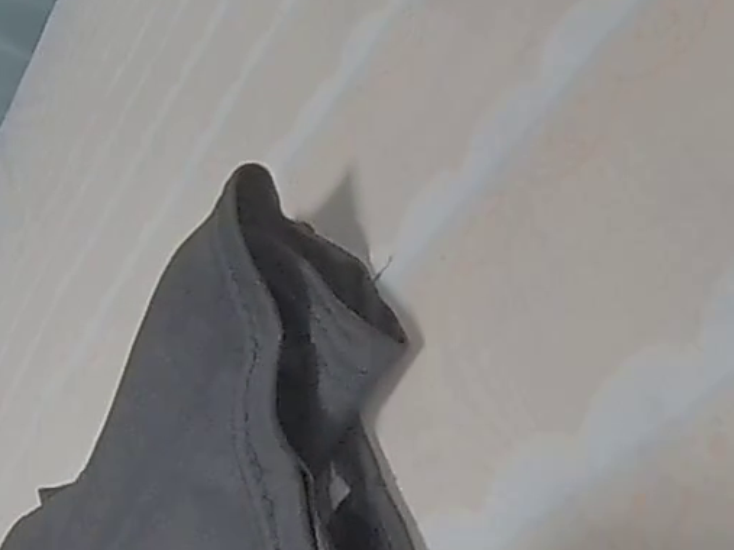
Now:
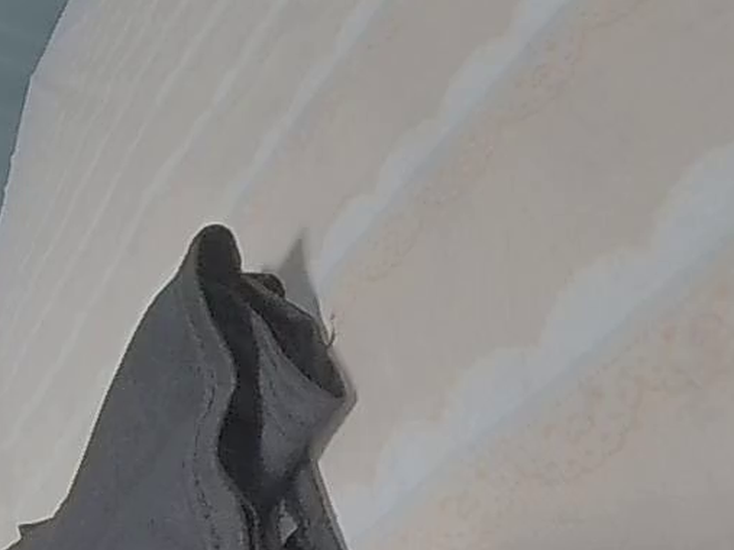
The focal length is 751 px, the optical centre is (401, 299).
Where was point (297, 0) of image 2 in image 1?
[125, 293]
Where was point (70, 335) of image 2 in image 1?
[1, 475]
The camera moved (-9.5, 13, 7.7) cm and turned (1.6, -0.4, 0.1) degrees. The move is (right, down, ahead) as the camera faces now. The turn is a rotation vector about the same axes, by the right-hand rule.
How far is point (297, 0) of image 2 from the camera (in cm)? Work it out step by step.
Match in image 1: (125, 293)
Lens distortion: too large to triangulate
Depth ≈ 29.5 cm
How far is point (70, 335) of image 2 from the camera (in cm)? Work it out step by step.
Match in image 1: (1, 475)
Lens distortion: too large to triangulate
Depth ≈ 45.9 cm
